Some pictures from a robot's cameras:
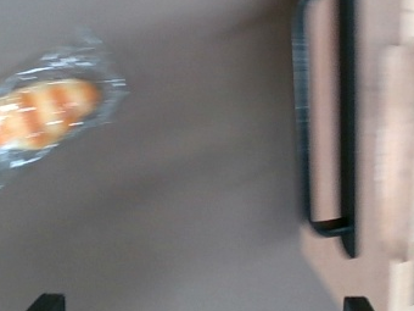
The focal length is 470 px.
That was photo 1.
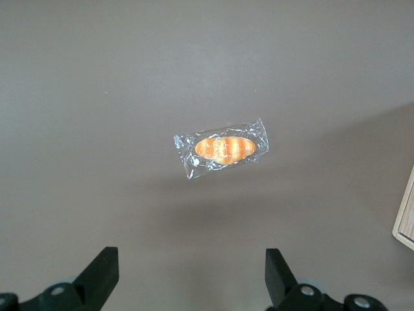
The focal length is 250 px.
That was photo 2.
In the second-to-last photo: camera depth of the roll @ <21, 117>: 47.8 centimeters
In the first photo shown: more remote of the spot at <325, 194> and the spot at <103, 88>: the spot at <103, 88>
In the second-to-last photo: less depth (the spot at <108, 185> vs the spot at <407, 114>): the spot at <407, 114>
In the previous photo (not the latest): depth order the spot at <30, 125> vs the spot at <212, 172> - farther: the spot at <212, 172>
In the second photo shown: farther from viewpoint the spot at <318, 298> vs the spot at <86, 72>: the spot at <86, 72>
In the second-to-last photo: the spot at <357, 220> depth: 31.3 centimeters
